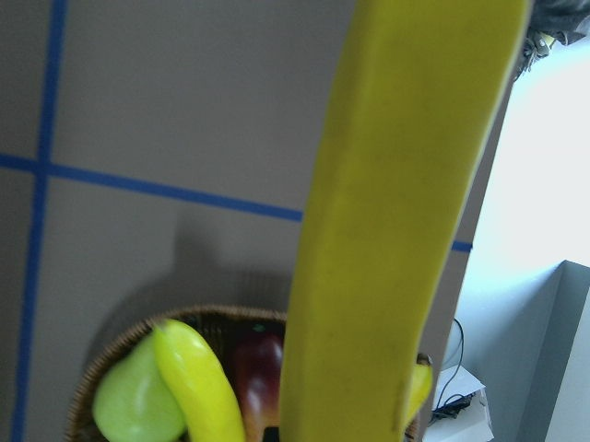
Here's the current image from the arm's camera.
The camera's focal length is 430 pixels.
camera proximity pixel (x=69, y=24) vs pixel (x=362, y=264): pixel (x=362, y=264)
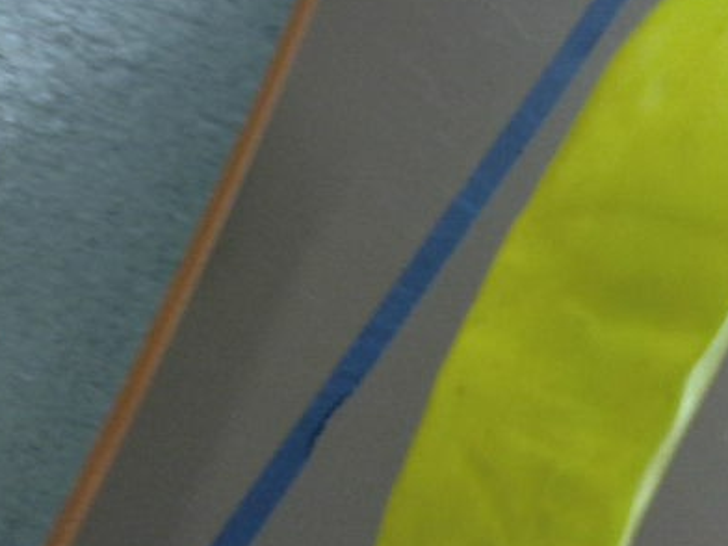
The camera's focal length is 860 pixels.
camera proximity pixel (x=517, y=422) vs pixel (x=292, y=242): pixel (x=517, y=422)
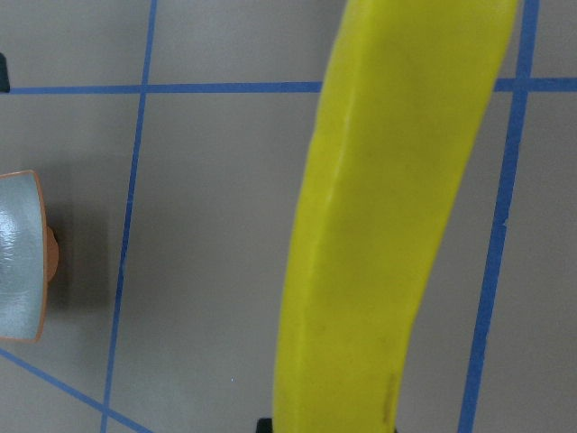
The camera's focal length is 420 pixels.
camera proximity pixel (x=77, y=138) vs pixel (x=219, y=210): pixel (x=219, y=210)
